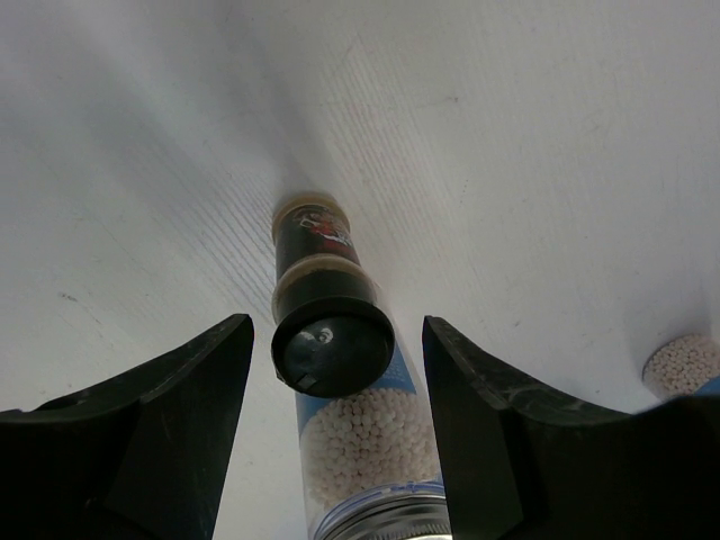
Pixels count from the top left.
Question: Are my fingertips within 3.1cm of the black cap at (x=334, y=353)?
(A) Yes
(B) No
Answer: (A) Yes

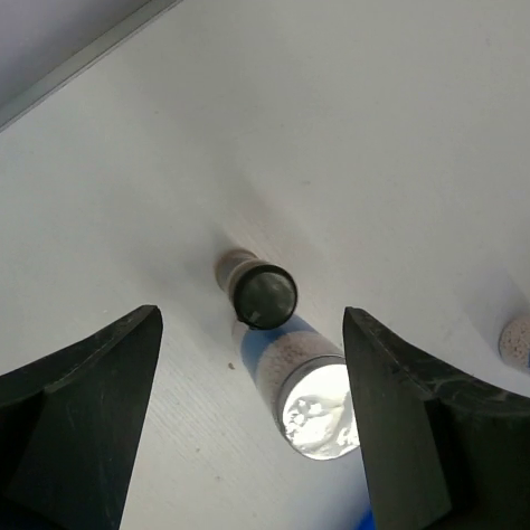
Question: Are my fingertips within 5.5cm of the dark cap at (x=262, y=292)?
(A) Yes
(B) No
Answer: (B) No

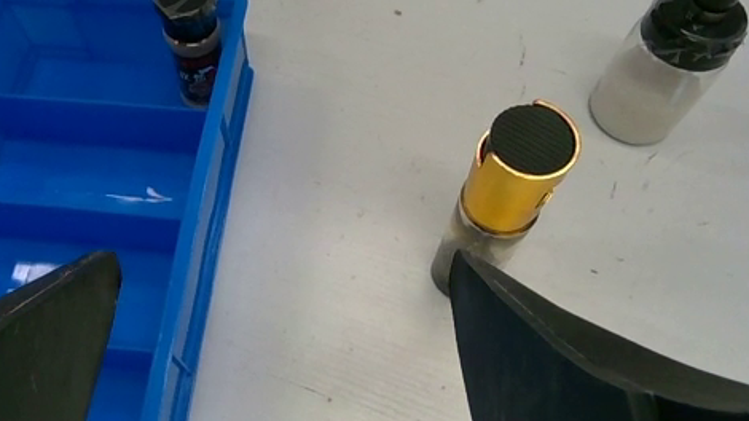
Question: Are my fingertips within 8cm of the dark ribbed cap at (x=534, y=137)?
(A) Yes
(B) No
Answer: (B) No

